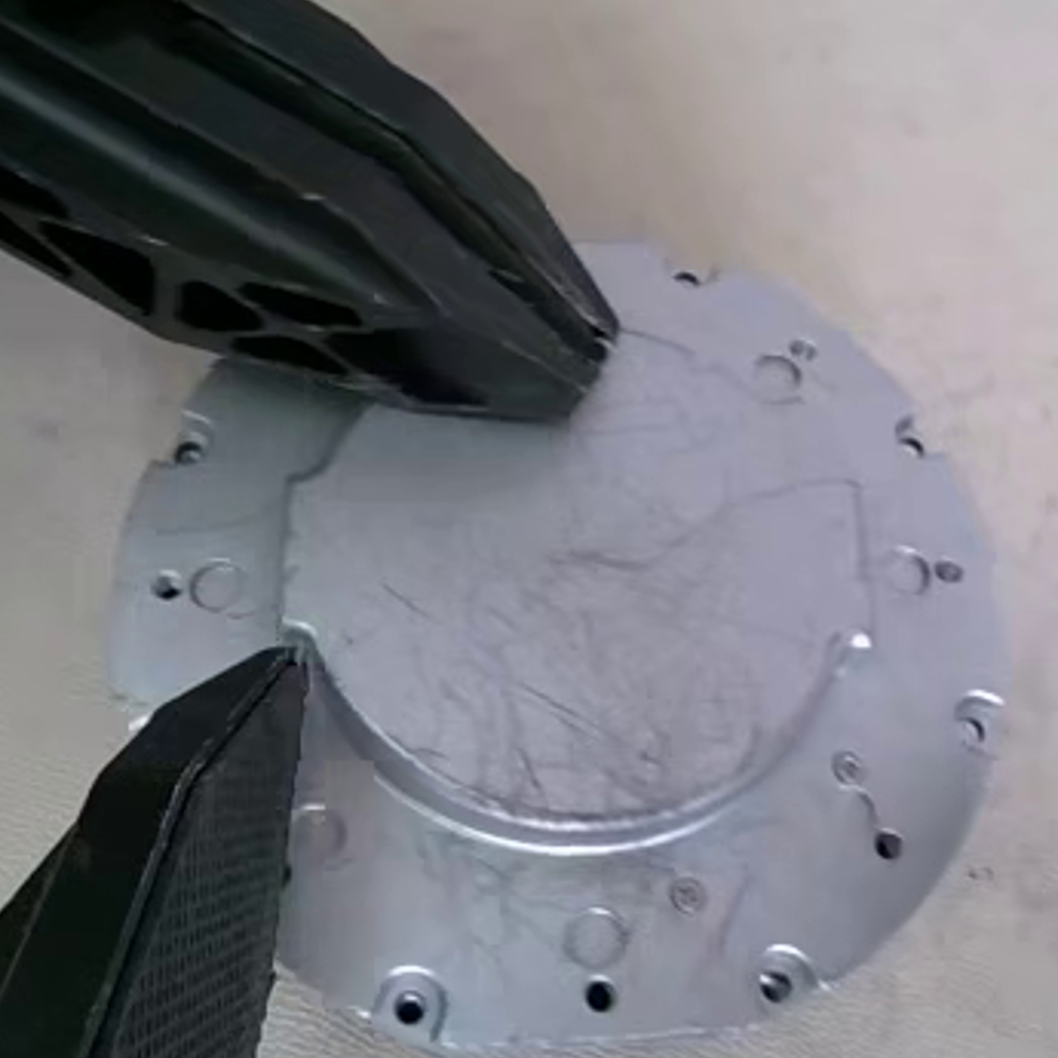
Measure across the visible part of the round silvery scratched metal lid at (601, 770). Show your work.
True size ≈ 6.2 cm
Opposite edges: (488, 423), (687, 1033)
Apparent size = sqrt((687 - 488)^2 + (1033 - 423)^2) = 642 px
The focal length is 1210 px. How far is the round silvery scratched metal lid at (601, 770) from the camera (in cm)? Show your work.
Depth = focal length * true size / apparent size = 1210 * 6.2 / 642 = 11.7 cm
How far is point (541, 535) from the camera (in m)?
0.121
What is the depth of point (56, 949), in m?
0.067
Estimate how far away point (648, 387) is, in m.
0.132
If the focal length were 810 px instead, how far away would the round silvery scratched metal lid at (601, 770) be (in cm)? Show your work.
Depth = focal length * true size / apparent size = 810 * 6.2 / 642 = 7.8 cm
